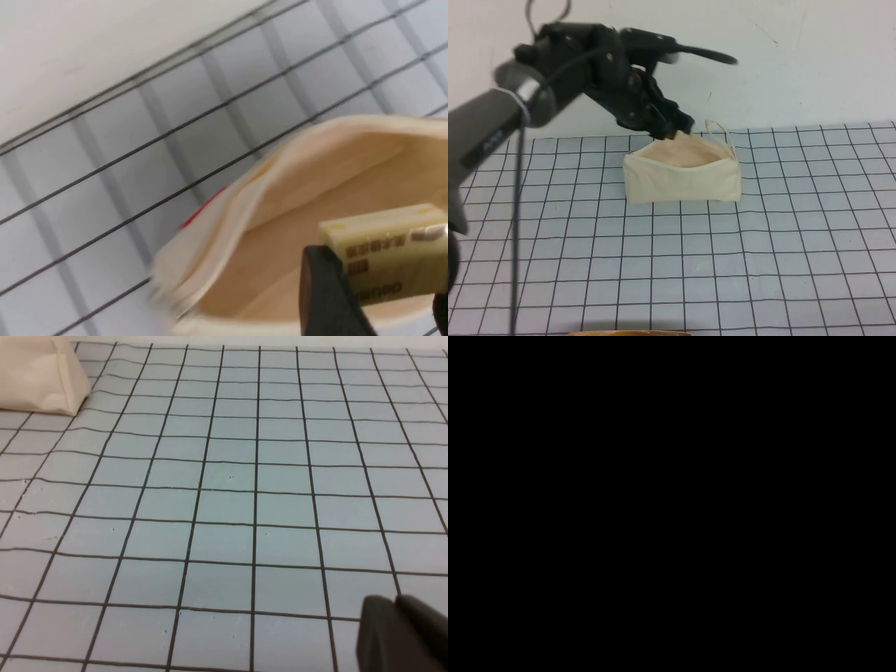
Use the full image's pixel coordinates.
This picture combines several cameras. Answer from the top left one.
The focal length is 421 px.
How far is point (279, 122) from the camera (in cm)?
31.2
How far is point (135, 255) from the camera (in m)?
0.288
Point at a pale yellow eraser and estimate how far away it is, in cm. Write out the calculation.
Pixel: (388, 248)
Edges: (380, 211), (396, 299)
Size in pixels = √((396 − 380)² + (299 − 211)²) = 89 px
Real size ≈ 2.4 cm
Distance = focal length × real size ÷ size in pixels = 421 × 2.4 ÷ 89 = 11.4 cm
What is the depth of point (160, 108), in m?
0.310
